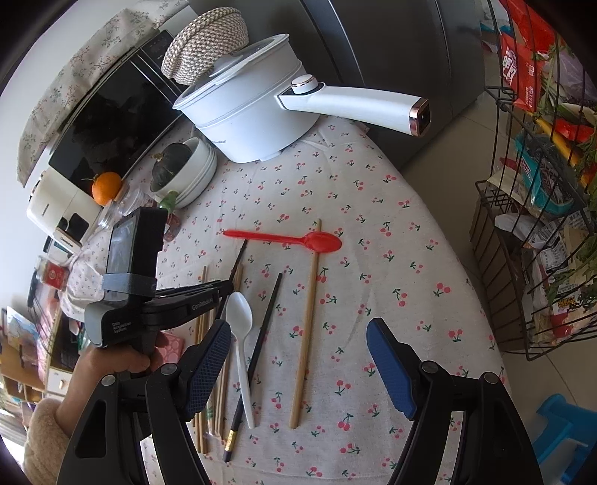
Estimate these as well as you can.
I need to know: is the surface at x=190, y=222 nearer the camera than the surface at x=396, y=158 is? yes
Is the surface at x=125, y=336 in front of the surface at x=163, y=283, as seen from the camera? yes
camera to the surface at x=247, y=156 distance pls 36.3 centimetres
